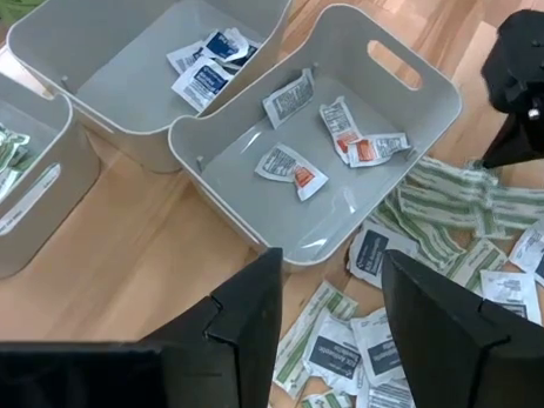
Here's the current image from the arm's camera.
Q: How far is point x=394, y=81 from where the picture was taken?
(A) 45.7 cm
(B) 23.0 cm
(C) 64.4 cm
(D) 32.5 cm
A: D
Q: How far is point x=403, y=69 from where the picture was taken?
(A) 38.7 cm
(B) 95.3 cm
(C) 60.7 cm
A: A
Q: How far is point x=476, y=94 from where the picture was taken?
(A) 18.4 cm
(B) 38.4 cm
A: B
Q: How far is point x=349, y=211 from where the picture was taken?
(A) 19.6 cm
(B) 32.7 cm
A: B
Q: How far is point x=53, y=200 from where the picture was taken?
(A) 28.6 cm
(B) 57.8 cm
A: A
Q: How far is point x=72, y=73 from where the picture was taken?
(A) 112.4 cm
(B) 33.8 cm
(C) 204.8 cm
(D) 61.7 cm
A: B
